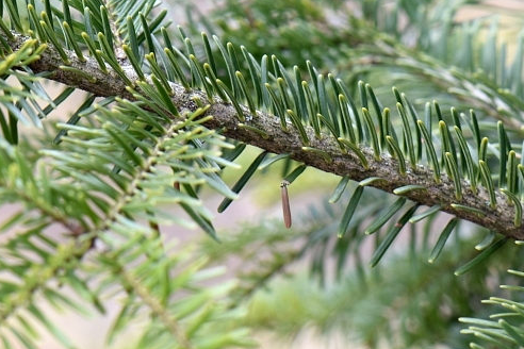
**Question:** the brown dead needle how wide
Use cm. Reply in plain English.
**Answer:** About 0.2 centimeters.

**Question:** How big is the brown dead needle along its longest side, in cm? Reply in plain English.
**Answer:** That's around 1.6 centimeters.

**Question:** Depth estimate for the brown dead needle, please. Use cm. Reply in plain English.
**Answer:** It's roughly 31.2 centimeters from the lens.

